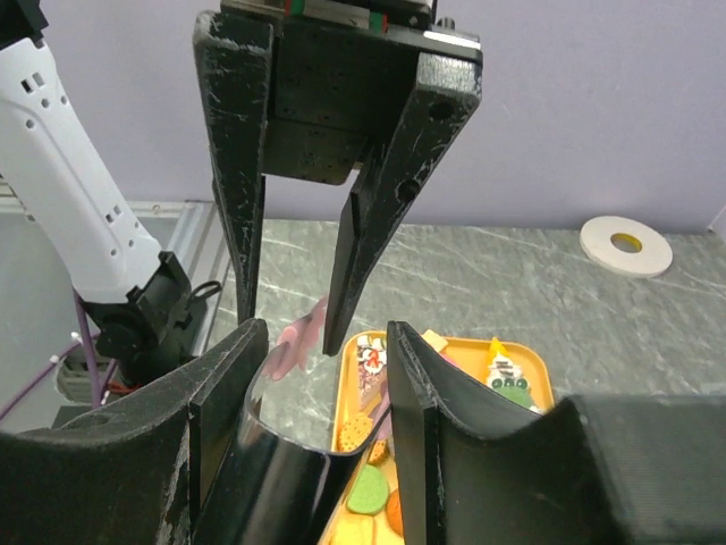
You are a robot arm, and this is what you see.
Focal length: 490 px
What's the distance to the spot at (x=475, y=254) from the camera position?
68.5 cm, roughly.

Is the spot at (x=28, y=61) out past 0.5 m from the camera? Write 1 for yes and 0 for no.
0

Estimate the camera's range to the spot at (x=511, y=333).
The spot at (x=511, y=333) sits about 59.0 cm away.

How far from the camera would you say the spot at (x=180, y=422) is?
Depth: 8.2 cm.

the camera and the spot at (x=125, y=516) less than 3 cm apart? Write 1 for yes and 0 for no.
0

